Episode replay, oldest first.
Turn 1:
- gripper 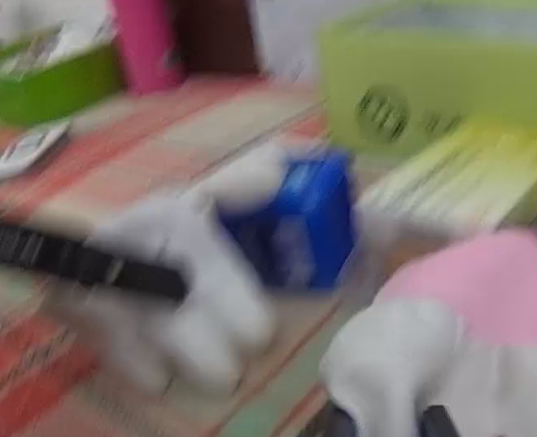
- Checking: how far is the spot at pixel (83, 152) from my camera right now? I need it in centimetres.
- 55.0cm
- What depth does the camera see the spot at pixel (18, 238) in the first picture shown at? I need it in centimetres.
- 17.7cm
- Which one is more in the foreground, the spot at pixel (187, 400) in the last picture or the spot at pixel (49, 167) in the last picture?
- the spot at pixel (187, 400) in the last picture
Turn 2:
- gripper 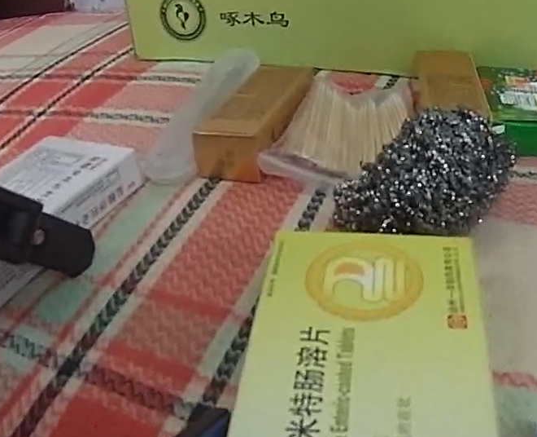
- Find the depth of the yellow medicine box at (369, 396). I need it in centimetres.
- 14.6cm
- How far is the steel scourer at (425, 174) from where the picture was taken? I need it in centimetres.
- 21.2cm
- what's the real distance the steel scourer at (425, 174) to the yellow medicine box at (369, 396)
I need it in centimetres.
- 9.5cm
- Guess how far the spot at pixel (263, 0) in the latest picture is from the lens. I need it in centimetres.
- 35.7cm
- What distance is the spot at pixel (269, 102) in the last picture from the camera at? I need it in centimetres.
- 28.0cm
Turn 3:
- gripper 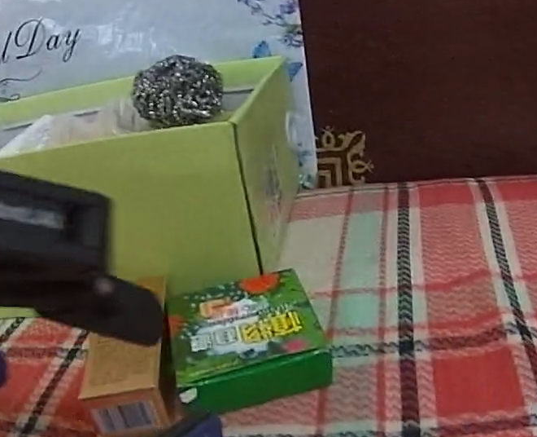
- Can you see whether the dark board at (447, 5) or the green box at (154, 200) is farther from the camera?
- the dark board
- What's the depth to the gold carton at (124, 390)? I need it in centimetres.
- 21.1cm
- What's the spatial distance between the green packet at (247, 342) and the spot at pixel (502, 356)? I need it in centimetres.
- 10.2cm
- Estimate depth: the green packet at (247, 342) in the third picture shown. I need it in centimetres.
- 23.5cm
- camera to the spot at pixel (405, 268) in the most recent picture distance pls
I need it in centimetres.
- 29.5cm
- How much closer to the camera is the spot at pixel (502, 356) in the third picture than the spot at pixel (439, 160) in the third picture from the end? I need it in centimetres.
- 7.6cm
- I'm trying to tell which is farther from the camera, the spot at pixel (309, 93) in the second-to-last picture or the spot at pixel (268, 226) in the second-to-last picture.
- the spot at pixel (309, 93) in the second-to-last picture
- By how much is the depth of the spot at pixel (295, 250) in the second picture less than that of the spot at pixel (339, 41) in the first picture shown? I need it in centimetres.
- 18.2cm
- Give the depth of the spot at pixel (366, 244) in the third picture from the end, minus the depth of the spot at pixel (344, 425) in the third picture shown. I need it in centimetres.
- 8.2cm
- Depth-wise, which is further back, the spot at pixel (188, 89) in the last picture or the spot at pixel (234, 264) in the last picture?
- the spot at pixel (188, 89) in the last picture
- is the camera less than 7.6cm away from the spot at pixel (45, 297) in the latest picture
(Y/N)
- N
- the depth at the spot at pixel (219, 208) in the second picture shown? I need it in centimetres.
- 25.6cm
